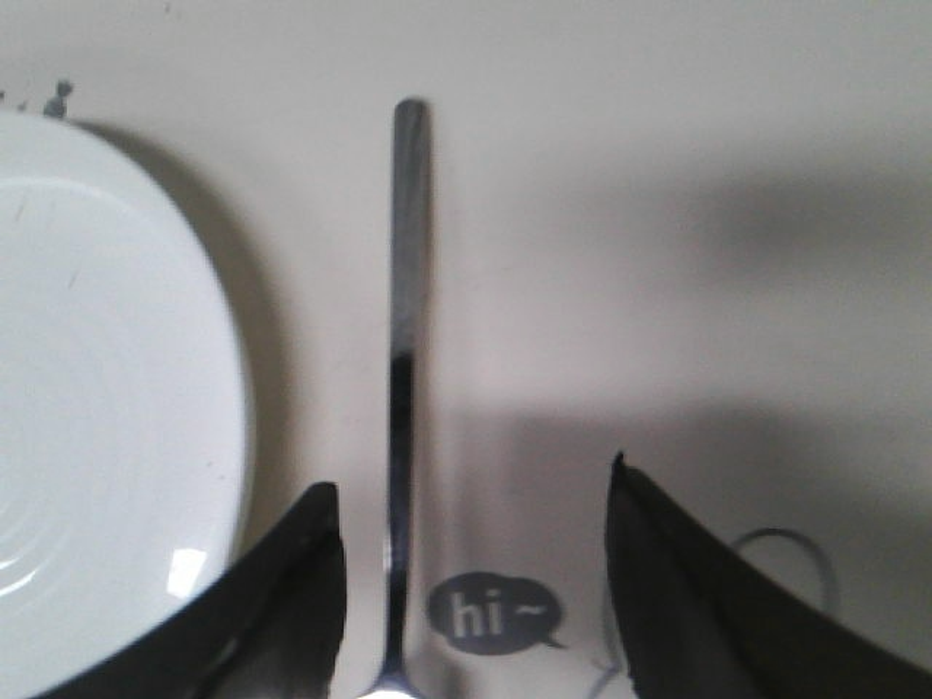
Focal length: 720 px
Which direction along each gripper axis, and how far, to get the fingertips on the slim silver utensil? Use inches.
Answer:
Left: 0.6 inches, up: 2.1 inches and forward: 3.7 inches.
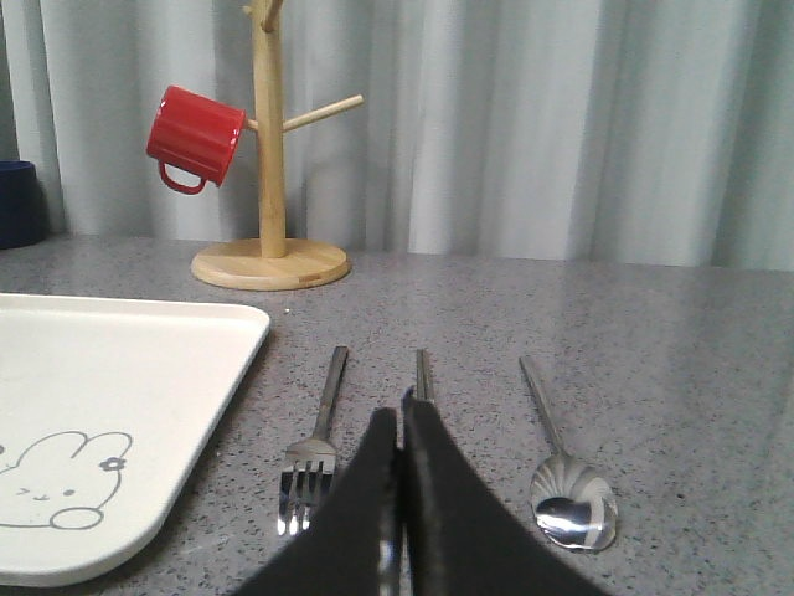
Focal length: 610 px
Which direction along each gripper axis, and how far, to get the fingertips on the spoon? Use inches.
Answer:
Right: 3.0 inches, down: 4.6 inches and forward: 4.8 inches.
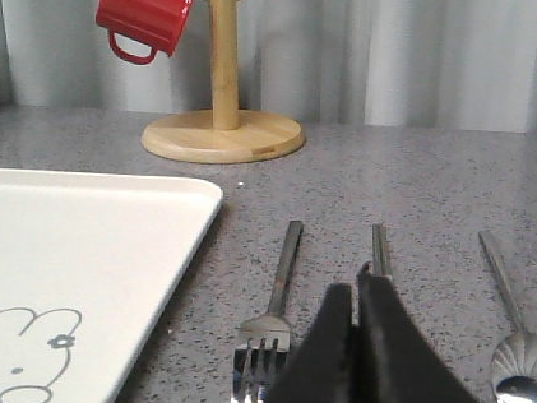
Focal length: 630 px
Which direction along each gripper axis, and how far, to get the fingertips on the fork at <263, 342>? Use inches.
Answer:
Left: 1.6 inches, down: 4.1 inches and forward: 5.2 inches.
